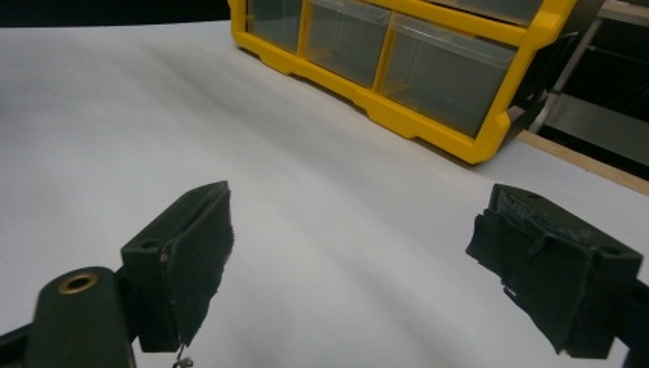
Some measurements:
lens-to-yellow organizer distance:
308 millimeters
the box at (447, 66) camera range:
295 millimeters
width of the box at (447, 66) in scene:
106 millimeters
